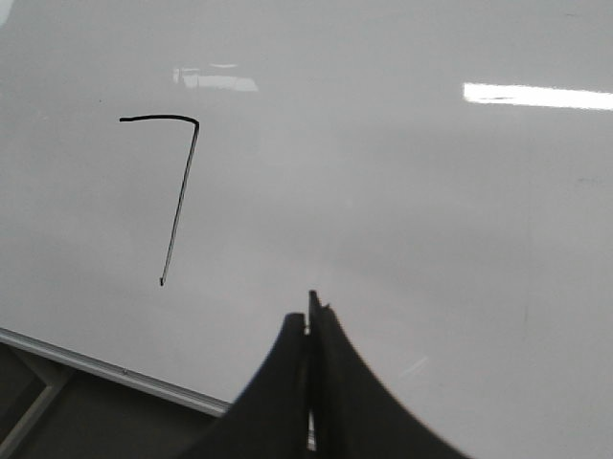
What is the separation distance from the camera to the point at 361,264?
1.206 ft

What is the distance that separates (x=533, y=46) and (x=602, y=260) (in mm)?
144

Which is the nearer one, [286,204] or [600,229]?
[600,229]

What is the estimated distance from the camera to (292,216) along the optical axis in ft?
1.27

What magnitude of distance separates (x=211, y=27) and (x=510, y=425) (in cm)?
38.4

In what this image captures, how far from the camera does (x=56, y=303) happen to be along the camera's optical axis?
0.51 meters

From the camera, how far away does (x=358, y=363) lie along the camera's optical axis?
0.286 ft

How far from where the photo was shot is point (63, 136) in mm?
471

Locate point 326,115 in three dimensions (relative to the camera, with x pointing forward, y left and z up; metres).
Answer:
(0.365, -0.017, 0.080)

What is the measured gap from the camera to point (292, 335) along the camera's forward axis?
9.9cm

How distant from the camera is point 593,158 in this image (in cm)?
29.9

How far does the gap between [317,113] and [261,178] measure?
72mm

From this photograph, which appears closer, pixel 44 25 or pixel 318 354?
pixel 318 354

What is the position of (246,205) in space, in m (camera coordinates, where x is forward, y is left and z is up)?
(0.404, 0.049, 0.011)

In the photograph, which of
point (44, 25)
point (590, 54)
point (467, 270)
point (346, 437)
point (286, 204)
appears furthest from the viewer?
point (44, 25)

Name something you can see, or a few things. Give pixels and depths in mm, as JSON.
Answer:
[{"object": "whiteboard", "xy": [431, 191], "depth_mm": 340}]

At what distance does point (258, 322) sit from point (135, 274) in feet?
0.46

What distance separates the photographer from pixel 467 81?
322mm
